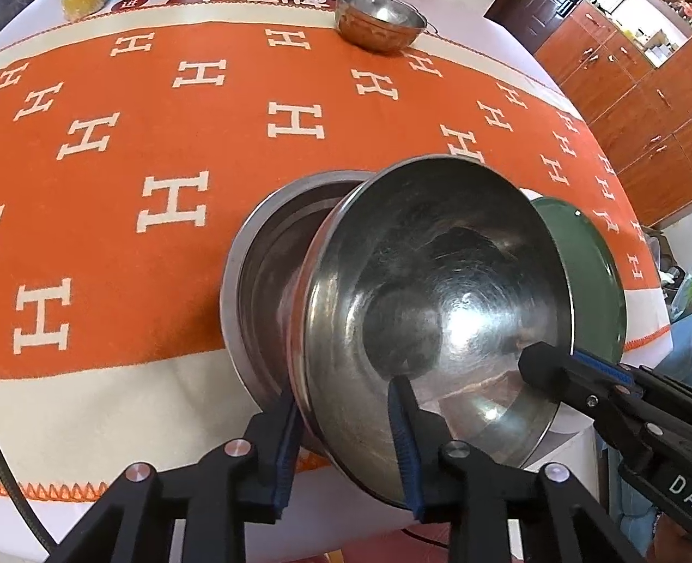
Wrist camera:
Can the camera see the large steel bowl right now? Write 1 for yes and 0 for no.
Answer: 1
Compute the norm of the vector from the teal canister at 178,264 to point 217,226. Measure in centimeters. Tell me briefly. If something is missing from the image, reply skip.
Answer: skip
